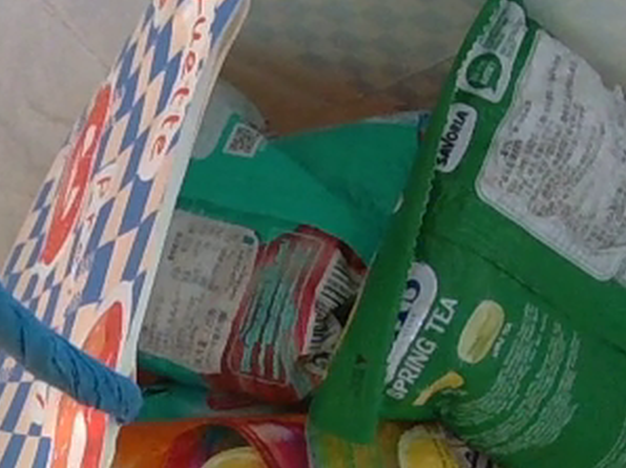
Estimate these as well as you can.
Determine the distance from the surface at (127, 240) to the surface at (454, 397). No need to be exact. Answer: 14 centimetres or so.
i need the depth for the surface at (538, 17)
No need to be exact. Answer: Roughly 26 centimetres.
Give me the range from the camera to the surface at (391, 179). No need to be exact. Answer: Approximately 26 centimetres.
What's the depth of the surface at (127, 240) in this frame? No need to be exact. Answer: It's about 13 centimetres away.
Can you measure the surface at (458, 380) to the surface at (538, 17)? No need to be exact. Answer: I'd say 11 centimetres.
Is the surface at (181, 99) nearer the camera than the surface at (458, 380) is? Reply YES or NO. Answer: YES
